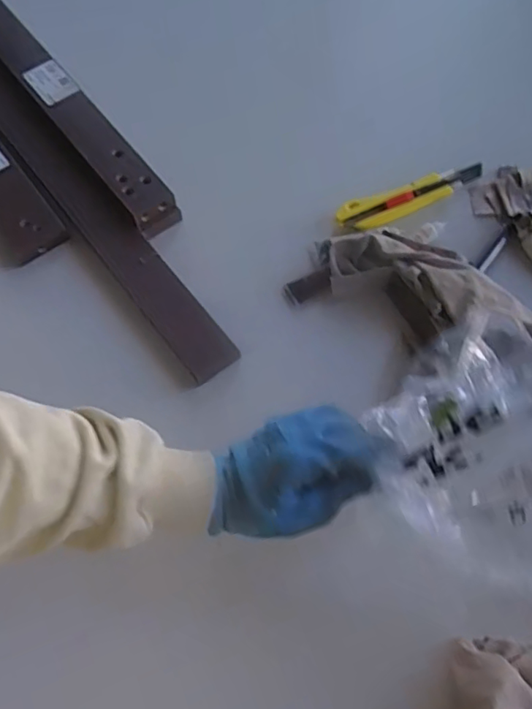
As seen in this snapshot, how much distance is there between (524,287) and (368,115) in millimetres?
1383

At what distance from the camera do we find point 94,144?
642mm

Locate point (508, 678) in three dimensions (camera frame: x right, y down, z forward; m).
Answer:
(0.186, 0.248, 0.434)

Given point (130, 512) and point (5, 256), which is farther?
point (5, 256)

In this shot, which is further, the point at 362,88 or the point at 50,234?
the point at 362,88

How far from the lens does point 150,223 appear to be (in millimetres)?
618

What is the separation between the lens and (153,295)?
0.60m

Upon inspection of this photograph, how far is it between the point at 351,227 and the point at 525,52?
1623mm

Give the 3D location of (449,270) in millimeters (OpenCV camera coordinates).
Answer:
(181, -83, 560)

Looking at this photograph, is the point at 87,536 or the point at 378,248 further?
the point at 378,248

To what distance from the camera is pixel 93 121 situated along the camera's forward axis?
2.132ft

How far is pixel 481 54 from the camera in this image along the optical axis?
1810 mm

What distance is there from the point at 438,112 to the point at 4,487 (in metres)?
1.99

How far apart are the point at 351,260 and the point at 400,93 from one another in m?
1.53

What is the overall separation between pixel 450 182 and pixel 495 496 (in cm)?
37.6

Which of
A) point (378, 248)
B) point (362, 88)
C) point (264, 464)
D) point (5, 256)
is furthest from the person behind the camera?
point (362, 88)

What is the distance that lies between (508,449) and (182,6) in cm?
140.0

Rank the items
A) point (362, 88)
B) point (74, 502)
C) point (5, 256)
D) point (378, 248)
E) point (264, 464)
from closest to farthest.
point (74, 502)
point (264, 464)
point (378, 248)
point (5, 256)
point (362, 88)

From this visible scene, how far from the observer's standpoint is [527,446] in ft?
1.35

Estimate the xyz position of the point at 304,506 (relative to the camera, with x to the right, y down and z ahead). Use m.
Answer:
(0.028, 0.110, 0.410)

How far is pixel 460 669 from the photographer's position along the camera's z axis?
0.44m

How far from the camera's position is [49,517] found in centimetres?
36.4

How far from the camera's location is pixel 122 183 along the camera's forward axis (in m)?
0.62
